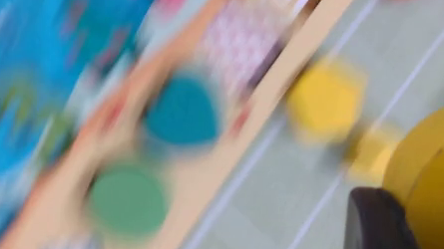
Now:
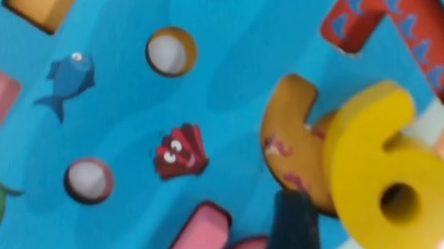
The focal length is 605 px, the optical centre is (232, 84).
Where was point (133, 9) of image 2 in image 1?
out of view
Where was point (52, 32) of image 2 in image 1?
out of view
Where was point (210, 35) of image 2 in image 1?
out of view
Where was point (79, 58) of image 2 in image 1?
out of view
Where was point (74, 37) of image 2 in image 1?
out of view
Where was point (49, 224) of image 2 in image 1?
out of view
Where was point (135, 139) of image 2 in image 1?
out of view
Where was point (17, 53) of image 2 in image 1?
out of view
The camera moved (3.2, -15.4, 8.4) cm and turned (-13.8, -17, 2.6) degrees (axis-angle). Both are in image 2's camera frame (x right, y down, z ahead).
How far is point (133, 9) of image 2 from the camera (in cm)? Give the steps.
Same point in image 1: out of view, so can't triangulate
Estimated depth ~ 14.5 cm
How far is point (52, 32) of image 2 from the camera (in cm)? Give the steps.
Same point in image 1: out of view, so can't triangulate
Estimated depth ~ 15.0 cm
